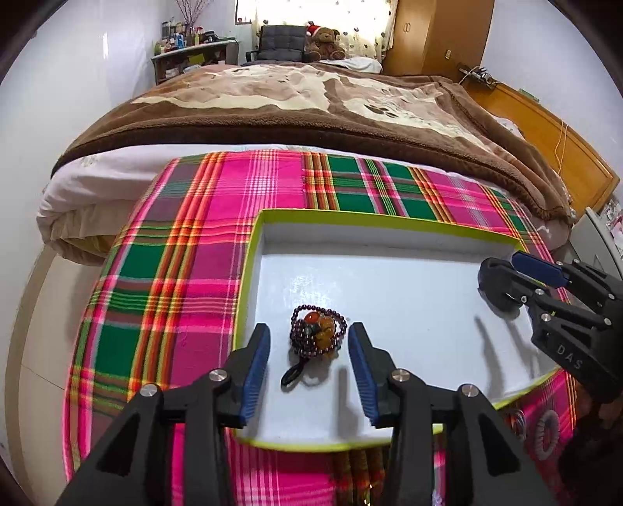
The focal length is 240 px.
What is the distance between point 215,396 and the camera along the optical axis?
0.223ft

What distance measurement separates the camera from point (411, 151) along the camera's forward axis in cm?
39.1

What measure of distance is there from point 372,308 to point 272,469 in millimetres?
126

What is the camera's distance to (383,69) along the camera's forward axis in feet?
5.412

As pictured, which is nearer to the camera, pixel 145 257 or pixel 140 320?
pixel 140 320

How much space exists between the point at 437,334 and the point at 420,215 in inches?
5.34

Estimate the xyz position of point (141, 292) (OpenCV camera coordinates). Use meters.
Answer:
(-0.128, 0.019, 0.152)

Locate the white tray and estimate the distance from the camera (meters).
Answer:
(389, 233), 0.188 meters

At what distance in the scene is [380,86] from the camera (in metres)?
0.963

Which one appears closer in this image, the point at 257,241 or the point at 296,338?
the point at 296,338

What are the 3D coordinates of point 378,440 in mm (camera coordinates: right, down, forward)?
(34, 82, 89)

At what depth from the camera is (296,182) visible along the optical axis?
24.3cm

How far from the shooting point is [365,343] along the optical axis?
9.8 centimetres

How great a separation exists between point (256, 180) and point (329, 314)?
16.8cm

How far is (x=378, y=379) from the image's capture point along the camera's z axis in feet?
0.251

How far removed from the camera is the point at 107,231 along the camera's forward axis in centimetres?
38.3

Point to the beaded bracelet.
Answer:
(317, 331)

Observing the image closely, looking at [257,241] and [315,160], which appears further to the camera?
[315,160]

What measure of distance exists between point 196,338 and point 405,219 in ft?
0.587
